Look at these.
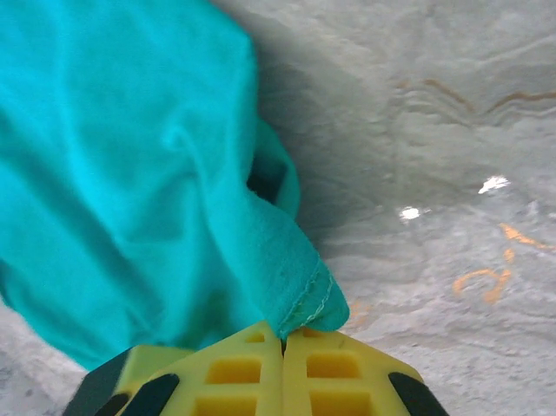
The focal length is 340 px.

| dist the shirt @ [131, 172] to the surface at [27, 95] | 61 mm |
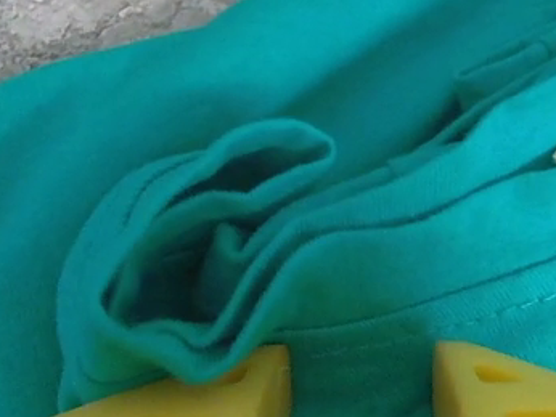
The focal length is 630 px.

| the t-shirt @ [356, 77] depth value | 101 mm |
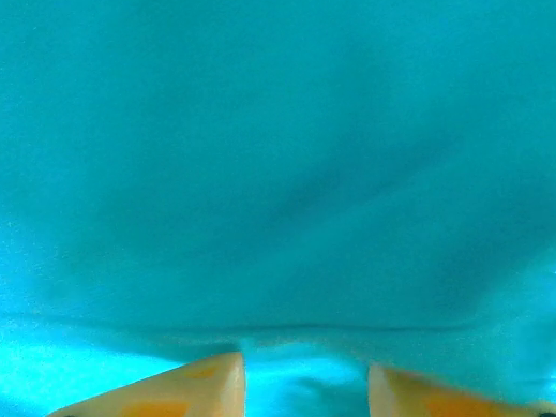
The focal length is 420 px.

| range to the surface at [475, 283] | 86 mm |
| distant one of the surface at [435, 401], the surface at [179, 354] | The surface at [179, 354] |
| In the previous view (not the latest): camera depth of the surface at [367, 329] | 89 mm |
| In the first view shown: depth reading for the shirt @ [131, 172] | 130 mm |
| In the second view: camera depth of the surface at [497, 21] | 105 mm |
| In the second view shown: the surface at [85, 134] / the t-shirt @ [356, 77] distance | 42 mm |
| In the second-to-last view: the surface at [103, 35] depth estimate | 108 mm |
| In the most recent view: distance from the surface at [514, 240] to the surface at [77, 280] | 95 mm |
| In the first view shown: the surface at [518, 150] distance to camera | 85 mm |
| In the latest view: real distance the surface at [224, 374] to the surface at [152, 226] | 34 mm |
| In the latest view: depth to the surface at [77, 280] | 95 mm |
